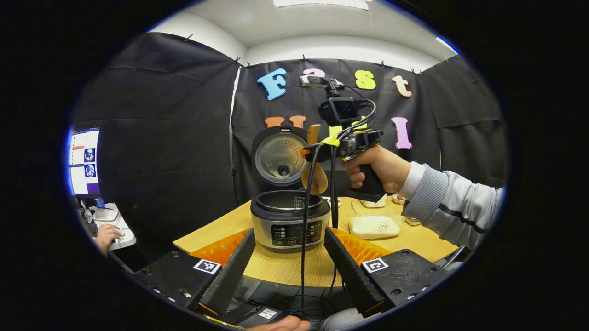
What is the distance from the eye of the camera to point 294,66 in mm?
992

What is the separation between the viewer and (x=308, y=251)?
34.6cm

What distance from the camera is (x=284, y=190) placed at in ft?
1.671

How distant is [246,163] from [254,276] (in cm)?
95.2

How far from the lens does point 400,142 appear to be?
857mm

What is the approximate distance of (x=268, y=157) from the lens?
1.606 ft

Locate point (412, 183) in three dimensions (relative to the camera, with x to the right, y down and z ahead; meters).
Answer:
(0.194, 0.030, 0.181)

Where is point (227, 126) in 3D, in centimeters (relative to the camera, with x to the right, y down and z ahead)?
(-52.0, -35.8, 101.8)

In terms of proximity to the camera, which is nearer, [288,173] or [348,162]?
[348,162]

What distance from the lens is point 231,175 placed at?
1.098 m

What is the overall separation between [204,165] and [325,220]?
896 millimetres

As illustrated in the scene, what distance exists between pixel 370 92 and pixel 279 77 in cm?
76.0

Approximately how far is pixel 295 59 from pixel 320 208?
4.541 feet

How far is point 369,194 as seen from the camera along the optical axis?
0.237 meters

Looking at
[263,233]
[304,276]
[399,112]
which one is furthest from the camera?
[399,112]

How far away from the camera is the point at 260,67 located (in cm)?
102.3

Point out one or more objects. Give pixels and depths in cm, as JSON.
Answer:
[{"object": "table", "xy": [295, 269], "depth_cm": 26.7}, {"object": "rice cooker", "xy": [290, 219], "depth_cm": 31.5}]

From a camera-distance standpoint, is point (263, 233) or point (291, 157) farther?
point (291, 157)
